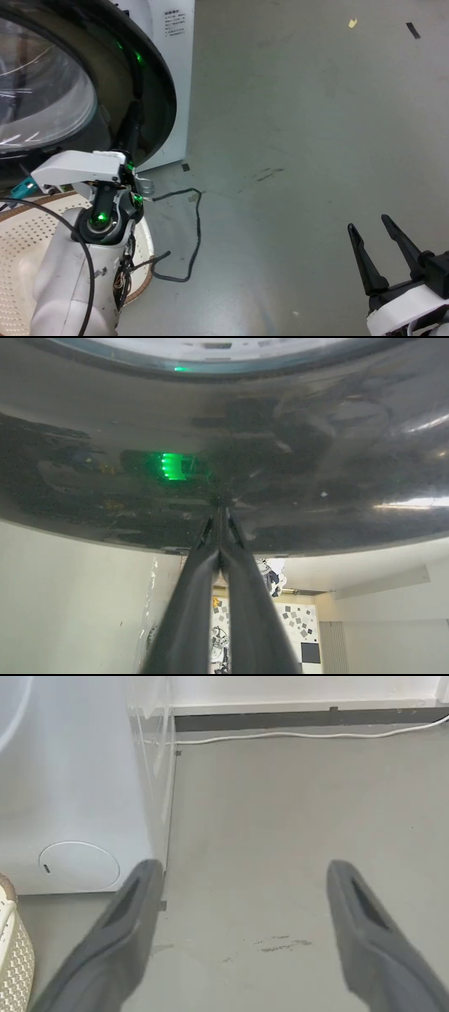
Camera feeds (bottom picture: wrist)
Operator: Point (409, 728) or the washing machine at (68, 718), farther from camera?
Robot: point (409, 728)
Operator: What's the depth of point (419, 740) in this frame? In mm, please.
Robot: 1005 millimeters
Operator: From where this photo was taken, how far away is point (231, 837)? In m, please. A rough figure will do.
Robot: 0.79 meters
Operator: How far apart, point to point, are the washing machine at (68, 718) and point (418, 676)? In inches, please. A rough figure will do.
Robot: 35 inches
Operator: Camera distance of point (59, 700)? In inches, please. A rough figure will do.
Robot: 17 inches
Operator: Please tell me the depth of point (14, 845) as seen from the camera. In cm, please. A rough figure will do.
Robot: 57 centimeters
